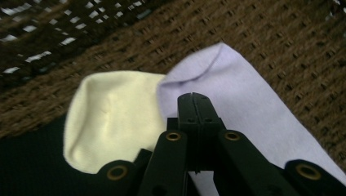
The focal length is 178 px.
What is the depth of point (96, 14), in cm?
14.0
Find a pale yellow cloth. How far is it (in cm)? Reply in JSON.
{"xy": [110, 118], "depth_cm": 12.9}
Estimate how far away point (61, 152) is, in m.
0.128
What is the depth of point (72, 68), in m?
0.150
